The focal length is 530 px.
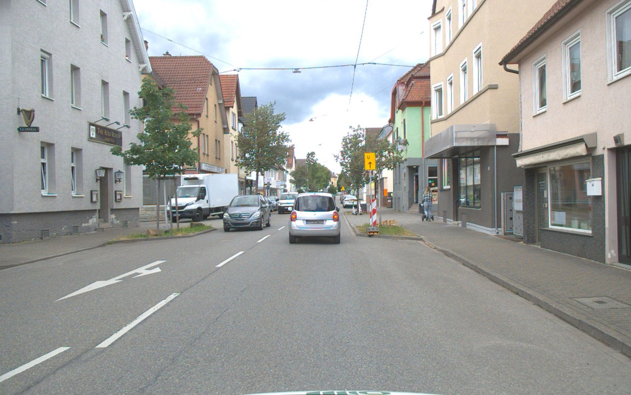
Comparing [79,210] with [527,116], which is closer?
[527,116]

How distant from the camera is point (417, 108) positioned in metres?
39.9

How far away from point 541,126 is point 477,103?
20.6ft

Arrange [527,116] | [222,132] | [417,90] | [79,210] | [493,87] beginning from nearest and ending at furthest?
[527,116]
[493,87]
[79,210]
[417,90]
[222,132]

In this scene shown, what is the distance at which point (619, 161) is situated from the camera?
10.4 m

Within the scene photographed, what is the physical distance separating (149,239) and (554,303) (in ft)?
51.4

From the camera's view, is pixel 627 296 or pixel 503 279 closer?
pixel 627 296

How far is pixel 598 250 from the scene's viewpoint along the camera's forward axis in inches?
432

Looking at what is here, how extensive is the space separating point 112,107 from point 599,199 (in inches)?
829

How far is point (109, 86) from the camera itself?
24431mm

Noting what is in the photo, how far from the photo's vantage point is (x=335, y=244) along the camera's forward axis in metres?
16.3

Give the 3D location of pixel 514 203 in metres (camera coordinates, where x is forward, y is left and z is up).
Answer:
(17.67, -6.47, -0.29)

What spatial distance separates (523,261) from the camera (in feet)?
36.9

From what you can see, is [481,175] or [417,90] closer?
[481,175]

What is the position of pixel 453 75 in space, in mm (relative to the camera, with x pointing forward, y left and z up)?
(23999, -6013, 5110)

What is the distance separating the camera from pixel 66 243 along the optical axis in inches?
693

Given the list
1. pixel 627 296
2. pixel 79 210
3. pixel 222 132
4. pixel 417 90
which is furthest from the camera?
pixel 222 132

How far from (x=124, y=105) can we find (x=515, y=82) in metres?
18.4

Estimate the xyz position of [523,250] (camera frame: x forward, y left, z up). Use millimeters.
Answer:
(13099, -5012, -1318)

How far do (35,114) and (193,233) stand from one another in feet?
22.6

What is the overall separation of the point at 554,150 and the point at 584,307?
643cm

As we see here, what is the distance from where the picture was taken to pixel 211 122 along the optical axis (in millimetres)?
44545

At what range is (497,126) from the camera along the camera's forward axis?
1832cm
